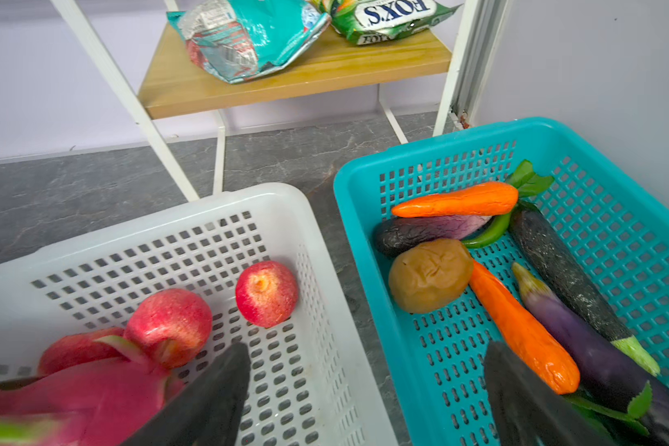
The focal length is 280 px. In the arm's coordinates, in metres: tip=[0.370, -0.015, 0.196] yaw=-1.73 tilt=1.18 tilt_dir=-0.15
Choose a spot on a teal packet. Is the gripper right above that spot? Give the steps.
Teal packet: at (250, 32)
Spot straight below the gripper: (367, 396)
Gap right in the image ≈ -0.100 m
Gap up in the image ≈ 0.241 m
Image right, in the arm's axes = (cos(yaw), sin(yaw)) = (cos(-1.73), sin(-1.73)) = (-0.159, -0.987)
Image up, in the arm's axes = (-sin(yaw), cos(yaw)) = (0.987, -0.159)
Move = gap right × image right + gap up × image up = -0.100 × (-0.159, -0.987) + 0.241 × (0.987, -0.159) = (0.254, 0.060) m
Target = tip + move = (0.370, -0.015) + (0.254, 0.060) = (0.624, 0.045) m
Distance to move = √(0.254² + 0.060²) = 0.261 m
Lined up (within 0.02 m)? 0.261 ≥ 0.02, so no
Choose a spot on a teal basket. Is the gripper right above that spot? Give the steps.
Teal basket: at (437, 142)
Spot straight below the gripper: (367, 396)
Gap right in the image ≈ 0.074 m
Gap up in the image ≈ 0.202 m
Image right, in the arm's axes = (cos(yaw), sin(yaw)) = (cos(-1.73), sin(-1.73)) = (-0.159, -0.987)
Image up, in the arm's axes = (-sin(yaw), cos(yaw)) = (0.987, -0.159)
Move = gap right × image right + gap up × image up = 0.074 × (-0.159, -0.987) + 0.202 × (0.987, -0.159) = (0.188, -0.105) m
Target = tip + move = (0.370, -0.015) + (0.188, -0.105) = (0.558, -0.120) m
Distance to move = √(0.188² + (-0.105)²) = 0.215 m
Lined up (within 0.02 m)? 0.215 ≥ 0.02, so no
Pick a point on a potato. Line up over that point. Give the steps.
Potato: at (431, 274)
Spot straight below the gripper: (367, 396)
Gap right in the image ≈ 0.056 m
Gap up in the image ≈ 0.089 m
Image right, in the arm's axes = (cos(yaw), sin(yaw)) = (cos(-1.73), sin(-1.73)) = (-0.159, -0.987)
Image up, in the arm's axes = (-sin(yaw), cos(yaw)) = (0.987, -0.159)
Move = gap right × image right + gap up × image up = 0.056 × (-0.159, -0.987) + 0.089 × (0.987, -0.159) = (0.079, -0.069) m
Target = tip + move = (0.370, -0.015) + (0.079, -0.069) = (0.449, -0.084) m
Distance to move = √(0.079² + (-0.069)²) = 0.105 m
Lined up before moving (within 0.02 m)? 0.105 ≥ 0.02, so no
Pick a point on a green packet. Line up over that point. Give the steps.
Green packet: at (386, 10)
Spot straight below the gripper: (367, 396)
Gap right in the image ≈ 0.023 m
Gap up in the image ≈ 0.292 m
Image right, in the arm's axes = (cos(yaw), sin(yaw)) = (cos(-1.73), sin(-1.73)) = (-0.159, -0.987)
Image up, in the arm's axes = (-sin(yaw), cos(yaw)) = (0.987, -0.159)
Move = gap right × image right + gap up × image up = 0.023 × (-0.159, -0.987) + 0.292 × (0.987, -0.159) = (0.285, -0.069) m
Target = tip + move = (0.370, -0.015) + (0.285, -0.069) = (0.655, -0.084) m
Distance to move = √(0.285² + (-0.069)²) = 0.293 m
Lined up before moving (within 0.02 m)? 0.293 ≥ 0.02, so no
